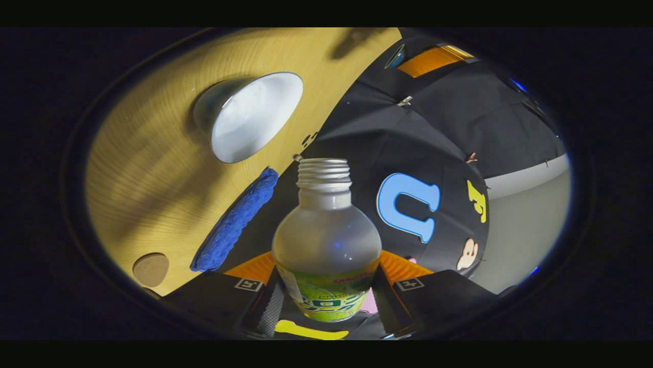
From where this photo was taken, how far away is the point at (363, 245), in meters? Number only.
0.08
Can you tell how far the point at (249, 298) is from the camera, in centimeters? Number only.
5
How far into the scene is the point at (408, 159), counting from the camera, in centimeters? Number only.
54
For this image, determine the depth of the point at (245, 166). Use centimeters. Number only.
22
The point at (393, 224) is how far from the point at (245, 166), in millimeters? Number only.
484
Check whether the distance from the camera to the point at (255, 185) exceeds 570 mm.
no
